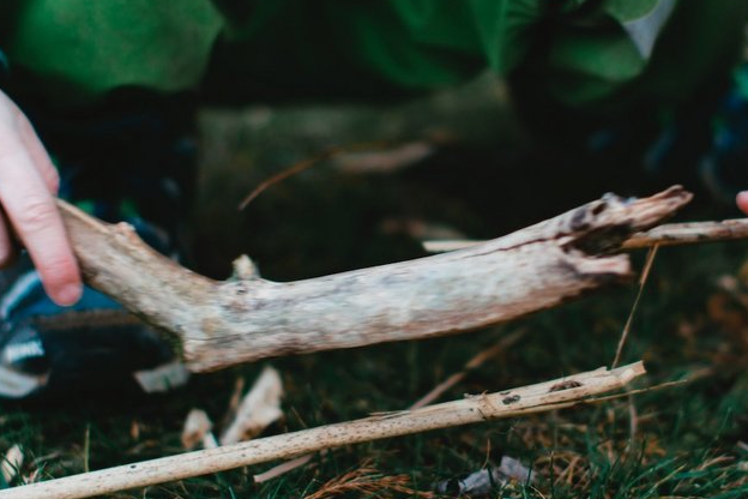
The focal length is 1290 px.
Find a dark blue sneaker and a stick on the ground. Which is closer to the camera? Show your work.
Dark blue sneaker: at (705, 131), depth: about 66.6 cm
Stick on the ground: at (368, 292), depth: about 45.2 cm
Compare the depths: 45.2 < 66.6
Answer: stick on the ground
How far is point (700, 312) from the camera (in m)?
0.599
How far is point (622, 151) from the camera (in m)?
0.692
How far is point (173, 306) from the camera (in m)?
0.458
